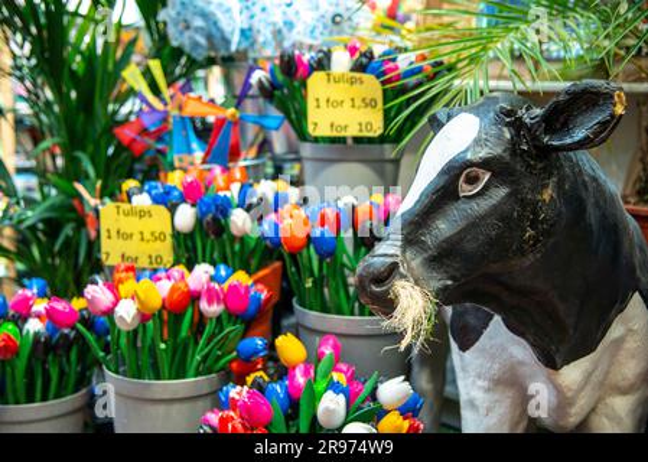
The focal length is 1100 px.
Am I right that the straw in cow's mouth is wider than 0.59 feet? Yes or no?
No
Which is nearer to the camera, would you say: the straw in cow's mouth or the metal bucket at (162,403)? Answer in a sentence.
From the camera's viewpoint, the closer of the straw in cow's mouth and the metal bucket at (162,403) is the straw in cow's mouth.
